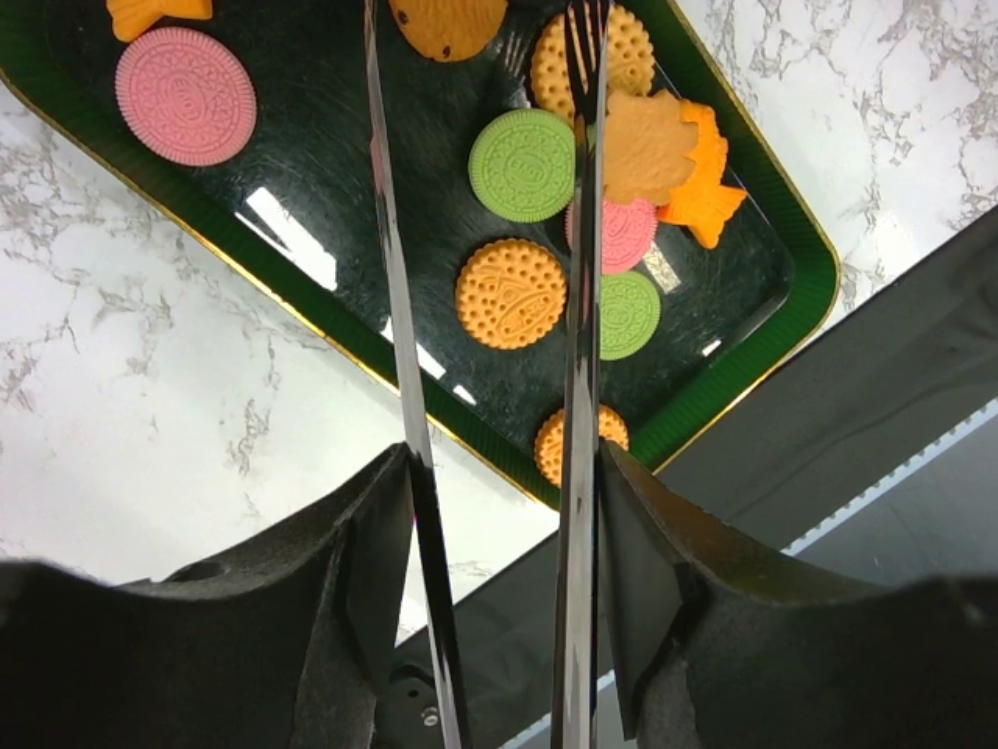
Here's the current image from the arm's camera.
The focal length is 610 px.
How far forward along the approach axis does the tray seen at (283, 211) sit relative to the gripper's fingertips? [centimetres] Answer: 12.4 centimetres
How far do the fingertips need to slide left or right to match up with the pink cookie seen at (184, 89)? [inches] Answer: 4.4 inches left
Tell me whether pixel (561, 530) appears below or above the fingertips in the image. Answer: below
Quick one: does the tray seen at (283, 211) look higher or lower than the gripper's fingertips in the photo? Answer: higher
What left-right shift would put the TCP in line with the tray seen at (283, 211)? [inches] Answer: 3.4 inches left
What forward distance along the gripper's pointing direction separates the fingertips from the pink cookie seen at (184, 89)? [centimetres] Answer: 13.0 centimetres
